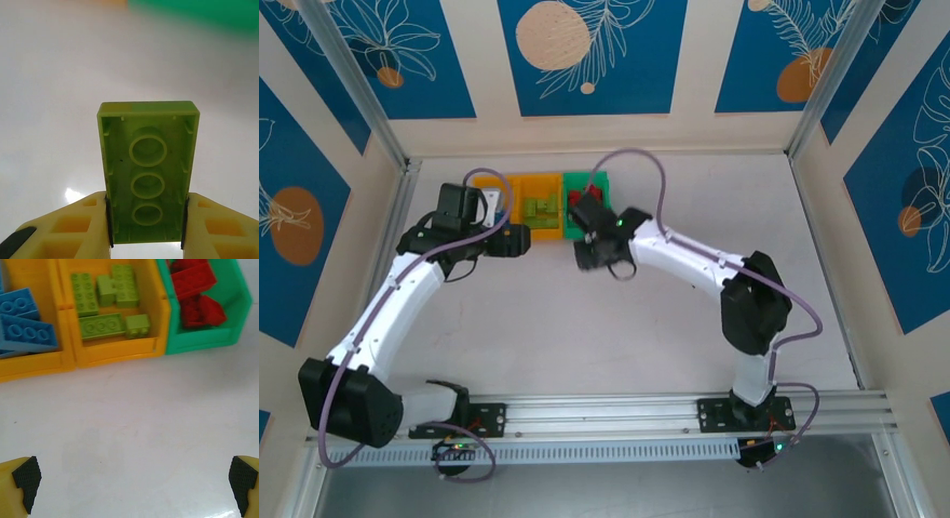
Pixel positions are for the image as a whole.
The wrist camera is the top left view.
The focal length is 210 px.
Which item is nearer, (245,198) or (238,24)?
(238,24)

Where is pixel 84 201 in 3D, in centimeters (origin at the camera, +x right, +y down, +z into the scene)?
(-1.7, 2.8, 8.3)

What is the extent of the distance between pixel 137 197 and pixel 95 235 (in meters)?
0.031

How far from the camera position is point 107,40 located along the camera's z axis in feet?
0.696

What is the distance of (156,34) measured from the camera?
7.93 inches

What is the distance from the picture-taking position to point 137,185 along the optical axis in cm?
8.5

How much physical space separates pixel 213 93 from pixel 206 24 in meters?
0.065

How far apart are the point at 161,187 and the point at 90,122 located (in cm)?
14.9

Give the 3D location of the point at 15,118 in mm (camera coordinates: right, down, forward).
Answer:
(-123, -12, 237)

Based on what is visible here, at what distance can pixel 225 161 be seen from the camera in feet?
0.631

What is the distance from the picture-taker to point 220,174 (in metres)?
0.194

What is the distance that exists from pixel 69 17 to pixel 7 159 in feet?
0.546

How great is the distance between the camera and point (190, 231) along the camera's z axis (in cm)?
6.3

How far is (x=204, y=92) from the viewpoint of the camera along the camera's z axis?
19.4 centimetres

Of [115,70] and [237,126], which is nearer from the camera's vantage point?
[237,126]

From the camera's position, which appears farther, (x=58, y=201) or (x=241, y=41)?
(x=58, y=201)

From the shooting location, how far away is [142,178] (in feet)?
0.279

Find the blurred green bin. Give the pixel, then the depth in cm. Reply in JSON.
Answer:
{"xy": [216, 13], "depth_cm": 15.8}

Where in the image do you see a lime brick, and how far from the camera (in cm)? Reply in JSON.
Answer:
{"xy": [147, 161], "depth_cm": 7.9}
